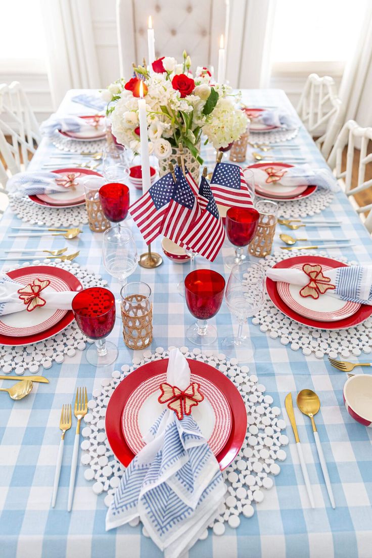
- Could you estimate how far the spot at x=298, y=452 is from the camera?
- 97.7 centimetres
- Distance of the red charger plate @ x=162, y=369 from the lens?
- 107.7 centimetres
- Tell me the distance between the camera and the white beaded placemat @ x=235, y=476.
- 94.5 centimetres
- Camera-to-gold knife @ x=299, y=446 range?
- 98.4 centimetres
- Which is at a greater distance from the camera, the gold fork @ x=79, y=416 or the spot at x=260, y=191?
- the spot at x=260, y=191
- What is the depth value of the gold spoon @ x=312, y=409?
- 103.8 centimetres
- Depth reading at the spot at x=170, y=206?
- 121.3 centimetres
- Estimate depth: the spot at x=280, y=434.
- 100.5 centimetres
